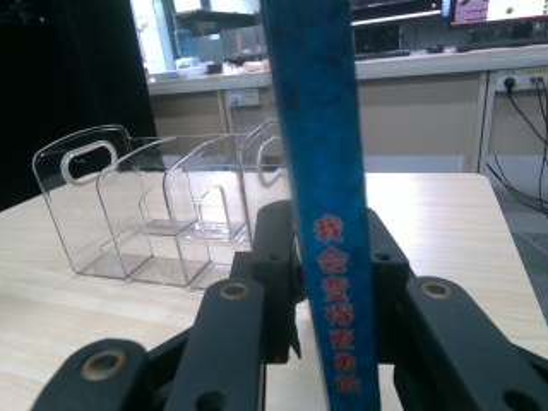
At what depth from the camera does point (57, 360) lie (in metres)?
0.312

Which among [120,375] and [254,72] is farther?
[254,72]

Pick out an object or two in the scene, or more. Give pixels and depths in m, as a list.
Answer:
- blue book [319, 172]: 0.056 m

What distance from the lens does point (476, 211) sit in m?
0.466

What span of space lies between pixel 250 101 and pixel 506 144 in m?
1.143

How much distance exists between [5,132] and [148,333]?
4.235 feet

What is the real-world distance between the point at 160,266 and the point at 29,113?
127.9 cm

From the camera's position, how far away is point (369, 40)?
1.940 m

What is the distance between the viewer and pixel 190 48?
8.825 feet

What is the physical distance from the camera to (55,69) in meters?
1.485

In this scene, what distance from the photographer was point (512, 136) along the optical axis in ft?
4.942

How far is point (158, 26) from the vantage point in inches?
105.39

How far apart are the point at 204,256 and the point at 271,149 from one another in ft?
0.456

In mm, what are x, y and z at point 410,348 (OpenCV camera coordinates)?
(26, 27, 71)

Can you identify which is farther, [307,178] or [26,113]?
[26,113]

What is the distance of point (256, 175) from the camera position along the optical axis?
0.328m

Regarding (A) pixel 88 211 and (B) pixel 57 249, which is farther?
(B) pixel 57 249

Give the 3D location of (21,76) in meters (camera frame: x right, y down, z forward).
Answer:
(-0.911, -0.467, 1.345)
